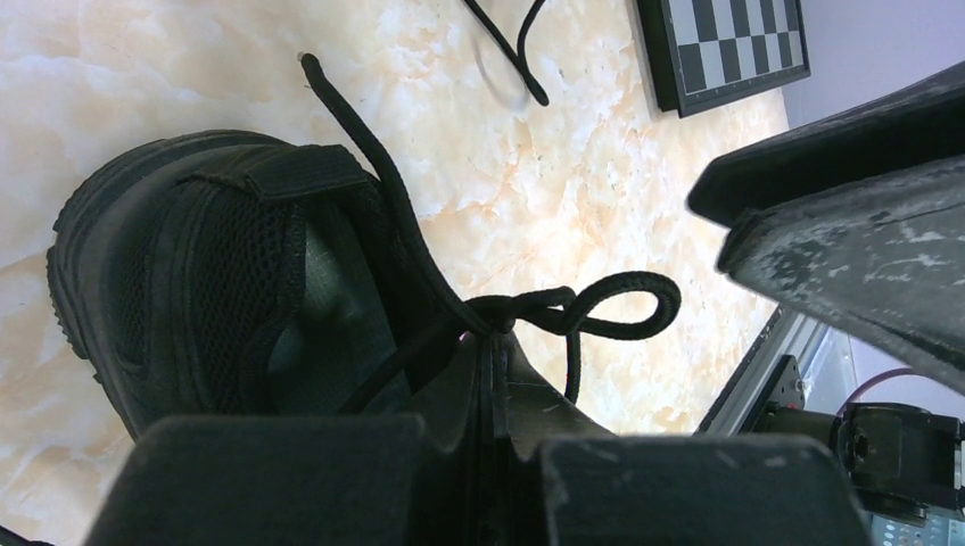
In this wrist-cam shot, is the shoe at x=256, y=300 on the left or the right side of the fingers?
=> For the shoe at x=256, y=300, it's left.
How much distance separates the camera from the shoe at x=256, y=300?
=> Approximately 0.088 metres.
